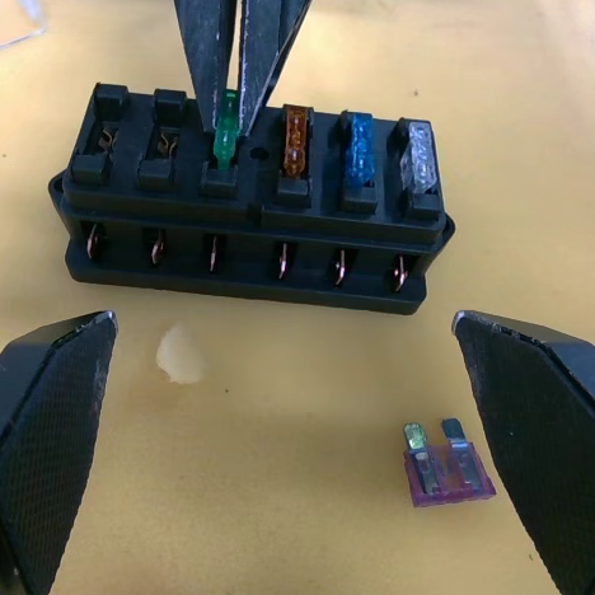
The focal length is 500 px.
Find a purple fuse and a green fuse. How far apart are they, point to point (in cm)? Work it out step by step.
Purple fuse: at (449, 471), depth ~ 11.0 cm
Green fuse: at (228, 127), depth ~ 11.3 cm
Gap across the image ~ 9.1 cm
Depth gap = 11.3 - 11.0 = 0.3 cm
Straight-line distance = sqrt(gap across the image**2 + depth gap**2) = sqrt(9.1**2 + 0.3**2) = 9.1 cm
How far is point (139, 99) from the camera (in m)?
0.13
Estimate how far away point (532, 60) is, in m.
0.19
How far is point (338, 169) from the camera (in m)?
0.12
